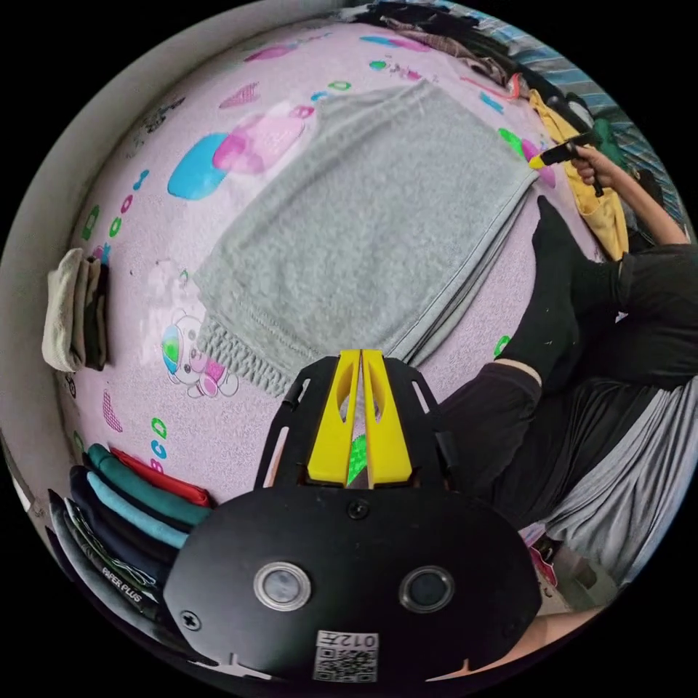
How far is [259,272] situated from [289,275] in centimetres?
3.8

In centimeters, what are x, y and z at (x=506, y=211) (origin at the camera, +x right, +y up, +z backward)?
(27.0, 24.7, -24.0)

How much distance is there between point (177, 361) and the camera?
0.280 meters

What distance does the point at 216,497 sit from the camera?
337 mm

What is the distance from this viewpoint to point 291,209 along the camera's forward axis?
22.2cm

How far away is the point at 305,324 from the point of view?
24.8cm

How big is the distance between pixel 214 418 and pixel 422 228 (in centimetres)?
45.5

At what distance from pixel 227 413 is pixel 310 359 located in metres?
0.193

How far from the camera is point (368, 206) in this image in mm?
242

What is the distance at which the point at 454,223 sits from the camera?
251 millimetres

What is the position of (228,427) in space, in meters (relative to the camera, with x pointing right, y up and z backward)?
(-0.216, -0.128, -0.310)

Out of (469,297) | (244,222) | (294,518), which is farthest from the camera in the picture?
(469,297)

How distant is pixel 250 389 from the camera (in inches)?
11.86

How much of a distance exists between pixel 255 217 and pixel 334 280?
0.136 m

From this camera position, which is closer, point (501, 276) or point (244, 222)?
point (244, 222)

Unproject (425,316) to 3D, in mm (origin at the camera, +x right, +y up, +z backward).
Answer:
(99, 50, -259)

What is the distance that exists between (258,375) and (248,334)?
5.8cm

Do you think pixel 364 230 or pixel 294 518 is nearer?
pixel 294 518

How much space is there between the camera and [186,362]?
0.283 m

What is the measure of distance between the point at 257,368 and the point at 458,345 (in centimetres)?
31.2

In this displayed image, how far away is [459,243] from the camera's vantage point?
25.3 centimetres

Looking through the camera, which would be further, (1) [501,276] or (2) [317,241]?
(1) [501,276]

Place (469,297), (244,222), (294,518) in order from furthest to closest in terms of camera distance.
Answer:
1. (469,297)
2. (244,222)
3. (294,518)
